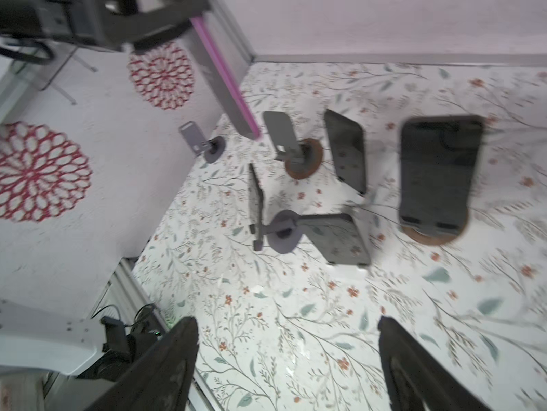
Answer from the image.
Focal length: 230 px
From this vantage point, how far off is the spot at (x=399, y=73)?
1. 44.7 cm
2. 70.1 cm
1

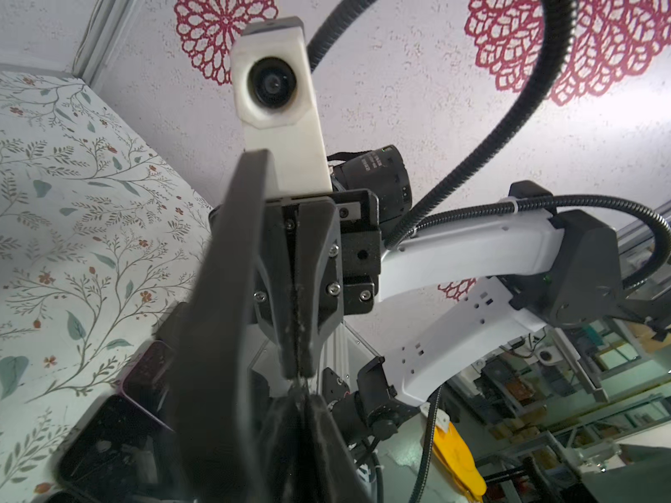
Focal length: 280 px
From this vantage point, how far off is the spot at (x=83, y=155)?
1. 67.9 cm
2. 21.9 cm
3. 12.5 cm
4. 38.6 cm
4

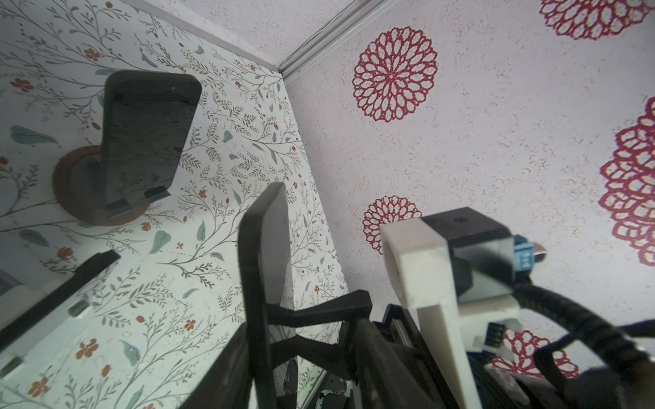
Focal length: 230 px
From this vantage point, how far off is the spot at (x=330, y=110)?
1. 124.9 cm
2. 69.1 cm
2

